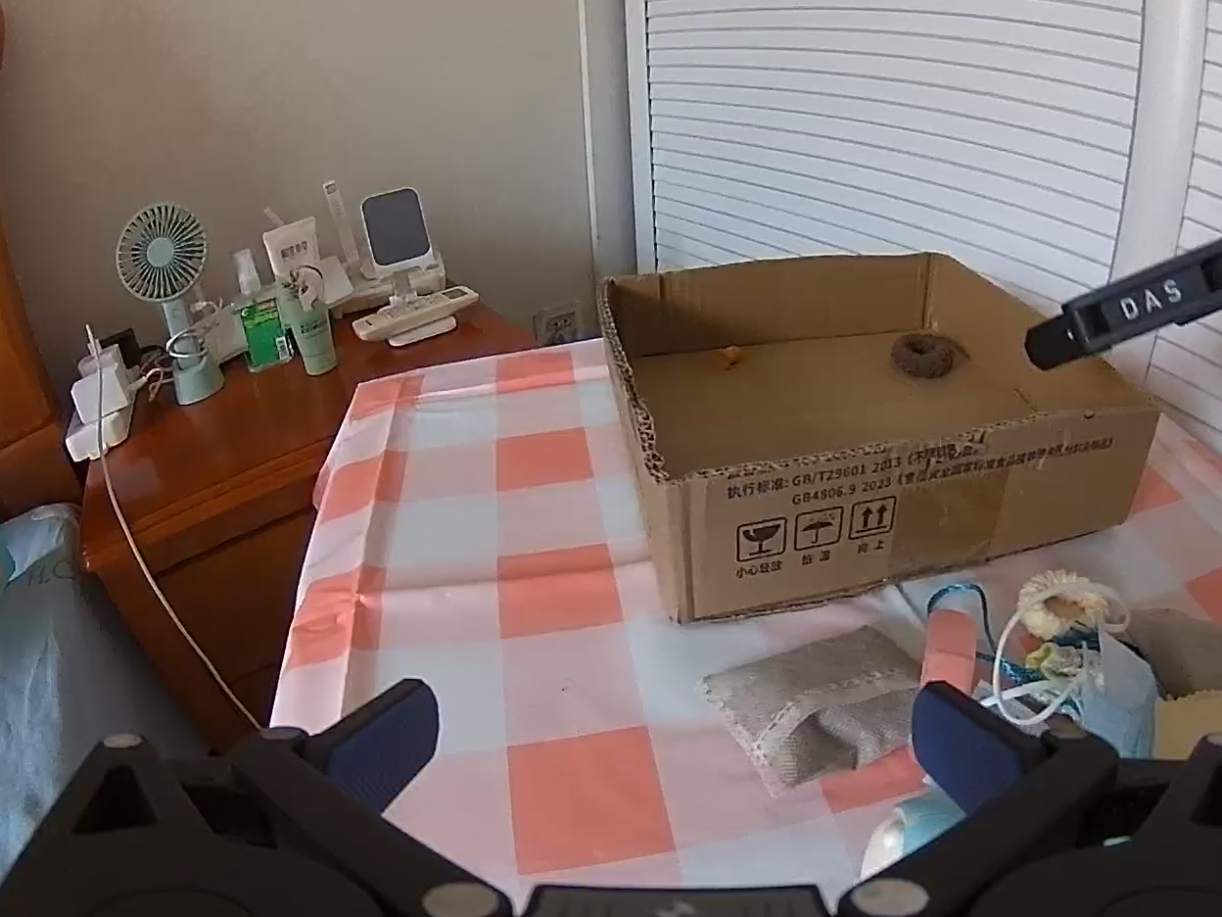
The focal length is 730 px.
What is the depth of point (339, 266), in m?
0.784
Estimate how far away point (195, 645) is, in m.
0.543
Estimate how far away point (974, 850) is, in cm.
6.7
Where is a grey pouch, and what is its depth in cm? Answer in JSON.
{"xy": [812, 709], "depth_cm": 24.5}
